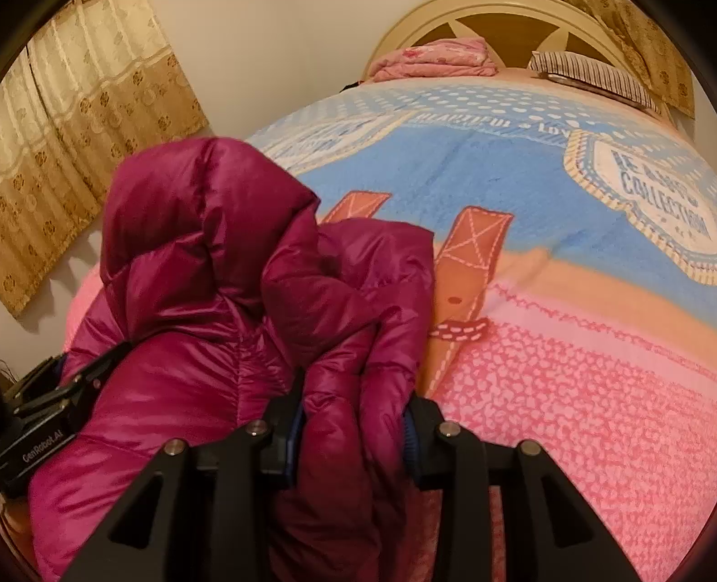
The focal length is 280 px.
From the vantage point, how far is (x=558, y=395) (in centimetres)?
10.4

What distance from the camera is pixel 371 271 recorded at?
0.449 feet

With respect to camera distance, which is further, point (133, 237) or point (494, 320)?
point (494, 320)

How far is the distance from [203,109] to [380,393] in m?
1.77

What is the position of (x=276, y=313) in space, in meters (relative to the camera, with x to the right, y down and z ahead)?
(-0.032, 0.009, 0.105)

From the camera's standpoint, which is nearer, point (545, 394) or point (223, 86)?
point (545, 394)

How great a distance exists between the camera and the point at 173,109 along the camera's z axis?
0.97 metres

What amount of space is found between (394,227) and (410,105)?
1.801ft

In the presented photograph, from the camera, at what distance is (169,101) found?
0.93 metres

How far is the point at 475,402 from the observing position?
0.12 m

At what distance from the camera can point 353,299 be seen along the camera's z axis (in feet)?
0.37

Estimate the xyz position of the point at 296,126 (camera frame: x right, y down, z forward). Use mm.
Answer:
(-163, -450, 646)

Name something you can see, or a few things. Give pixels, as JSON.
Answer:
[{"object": "headboard", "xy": [484, 19]}]

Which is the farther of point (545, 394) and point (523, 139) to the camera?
point (523, 139)

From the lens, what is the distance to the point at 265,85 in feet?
4.66

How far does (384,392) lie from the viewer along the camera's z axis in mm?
94

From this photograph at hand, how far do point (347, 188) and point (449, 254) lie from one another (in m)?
0.16

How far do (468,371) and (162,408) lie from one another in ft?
0.47
